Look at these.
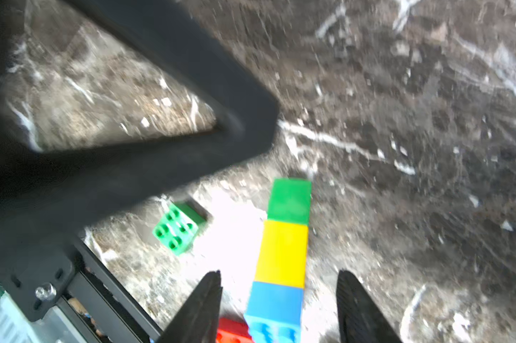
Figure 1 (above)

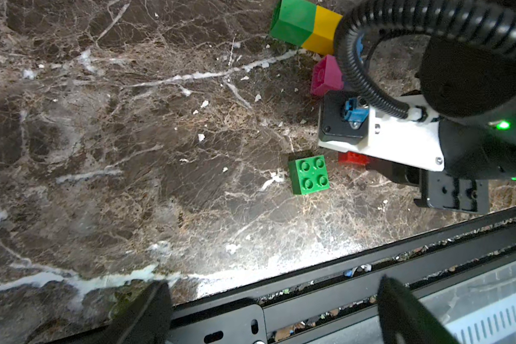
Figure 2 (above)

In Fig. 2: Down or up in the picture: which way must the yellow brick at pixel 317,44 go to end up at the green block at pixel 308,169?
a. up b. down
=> b.
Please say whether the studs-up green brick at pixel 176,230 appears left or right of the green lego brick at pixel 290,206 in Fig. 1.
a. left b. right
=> a.
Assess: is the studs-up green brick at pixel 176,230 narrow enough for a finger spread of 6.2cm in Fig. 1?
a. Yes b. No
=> a.
